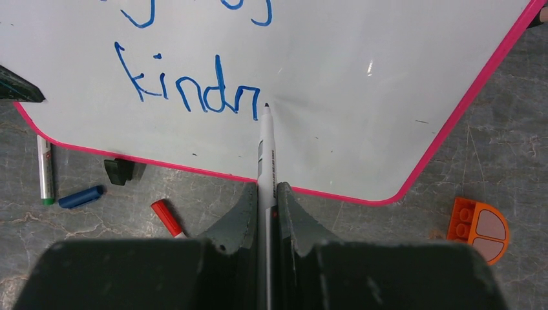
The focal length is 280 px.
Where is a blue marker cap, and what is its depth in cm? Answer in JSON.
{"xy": [84, 197], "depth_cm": 28.5}
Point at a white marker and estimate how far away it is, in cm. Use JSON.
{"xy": [44, 146], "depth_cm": 28.6}
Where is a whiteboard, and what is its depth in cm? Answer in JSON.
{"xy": [368, 70], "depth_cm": 17.0}
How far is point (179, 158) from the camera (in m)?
0.260
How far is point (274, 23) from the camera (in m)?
0.159
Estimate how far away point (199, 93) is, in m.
0.203
